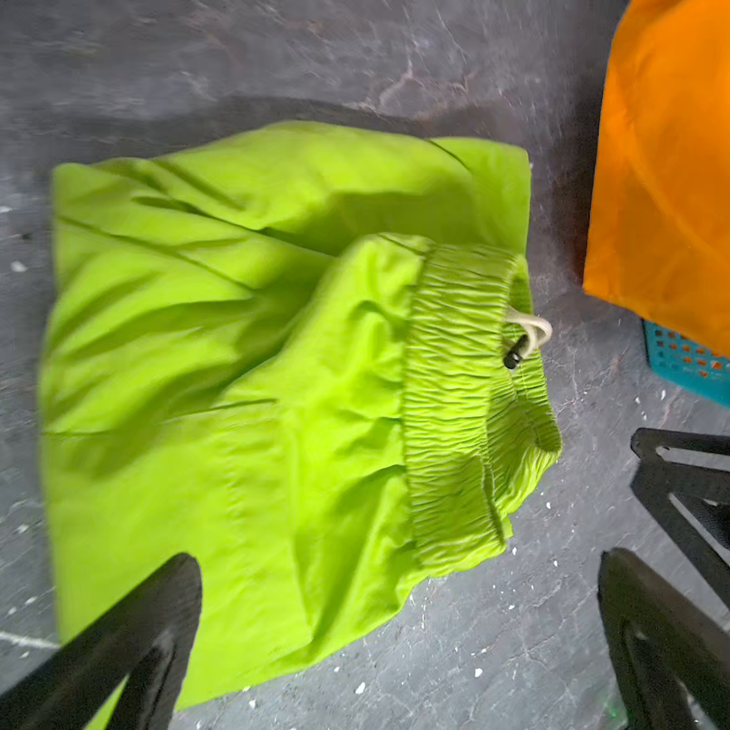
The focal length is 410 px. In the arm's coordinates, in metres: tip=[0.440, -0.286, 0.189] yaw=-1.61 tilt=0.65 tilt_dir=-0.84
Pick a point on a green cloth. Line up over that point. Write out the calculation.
Green cloth: pixel (290, 419)
Spot straight below the gripper: (286, 465)
Gap right in the picture: about 0.001 m
Gap up in the picture: about 0.019 m
Picture right, in the arm's axes = (cos(yaw), sin(yaw)) = (cos(-1.61), sin(-1.61)) = (-0.039, -0.999)
Picture up, in the arm's axes = (-sin(yaw), cos(yaw)) = (0.999, -0.039)
Move = gap right * picture right + gap up * picture up = 0.001 * (-0.039, -0.999) + 0.019 * (0.999, -0.039) = (0.019, -0.002) m
Goal = tip + move = (0.440, -0.286) + (0.019, -0.002) = (0.459, -0.288) m
Distance to move = sqrt(0.019^2 + (-0.002)^2) = 0.019 m
Lined up already (within 0.02 m)? 0.019 < 0.02, so yes
